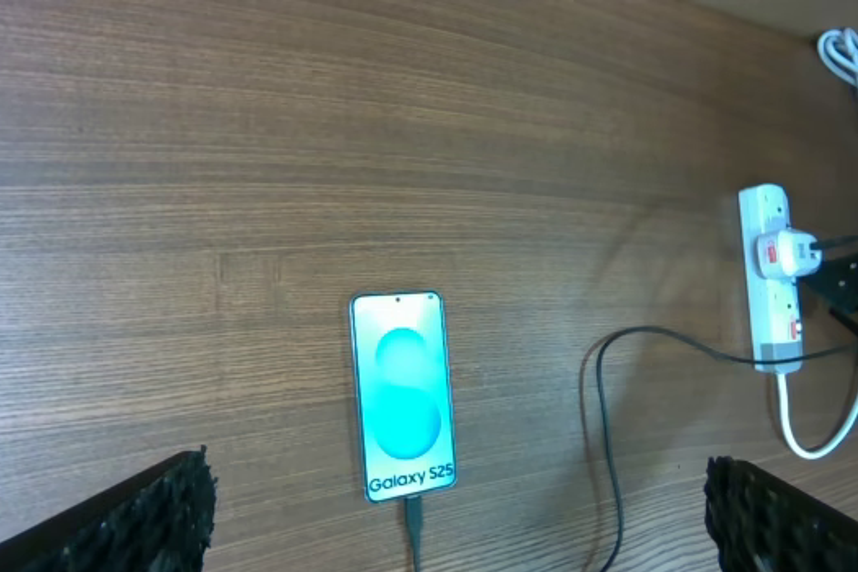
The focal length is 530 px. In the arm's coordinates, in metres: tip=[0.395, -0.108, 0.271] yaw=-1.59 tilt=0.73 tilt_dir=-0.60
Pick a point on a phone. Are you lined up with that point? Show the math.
Phone: pixel (401, 376)
Spot straight below the gripper: (276, 399)
Gap right in the picture ≈ 0.085 m
Gap up in the picture ≈ 0.016 m
Picture right, in the arm's axes = (cos(yaw), sin(yaw)) = (cos(-1.59), sin(-1.59)) = (-0.019, -1.000)
Picture up, in the arm's axes = (-sin(yaw), cos(yaw)) = (1.000, -0.019)
Move = gap right × picture right + gap up × picture up = 0.085 × (-0.019, -1.000) + 0.016 × (1.000, -0.019) = (0.014, -0.085) m
New position = tip + move = (0.395, -0.108) + (0.014, -0.085) = (0.409, -0.193) m
Distance to move = √(0.014² + (-0.085)²) = 0.086 m
Lined up (within 0.02 m)? 0.086 ≥ 0.02, so no
